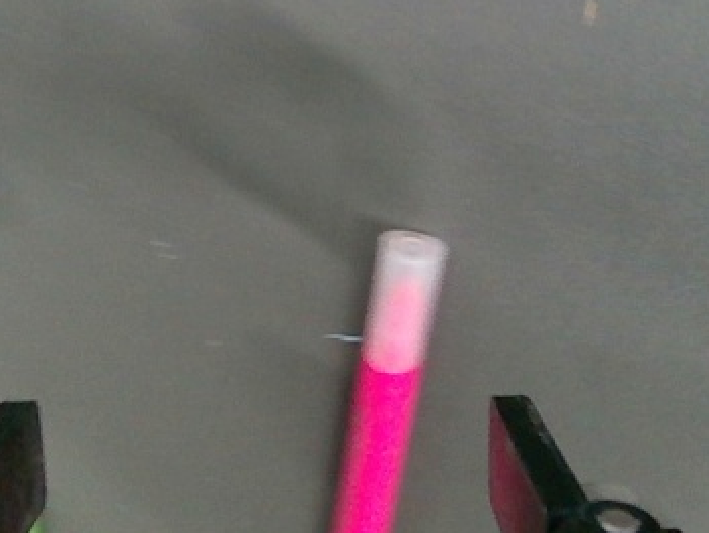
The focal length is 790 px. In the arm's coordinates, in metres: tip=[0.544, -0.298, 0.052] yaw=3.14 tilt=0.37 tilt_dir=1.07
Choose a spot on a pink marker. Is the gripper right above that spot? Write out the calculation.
Pink marker: pixel (408, 258)
Going straight down, the gripper lands at: (314, 308)
Gap right in the image ≈ 0.025 m
Gap up in the image ≈ 0.023 m
Image right, in the arm's axes = (cos(yaw), sin(yaw)) = (cos(3.14), sin(3.14)) = (-1.000, 0.002)
Image up, in the arm's axes = (-sin(yaw), cos(yaw)) = (-0.002, -1.000)
Move = gap right × image right + gap up × image up = 0.025 × (-1.000, 0.002) + 0.023 × (-0.002, -1.000) = (-0.025, -0.023) m
Target = tip + move = (0.544, -0.298) + (-0.025, -0.023) = (0.519, -0.321) m
Length of the move = √((-0.025)² + (-0.023)²) = 0.034 m
Lined up (within 0.02 m)? 0.034 ≥ 0.02, so no
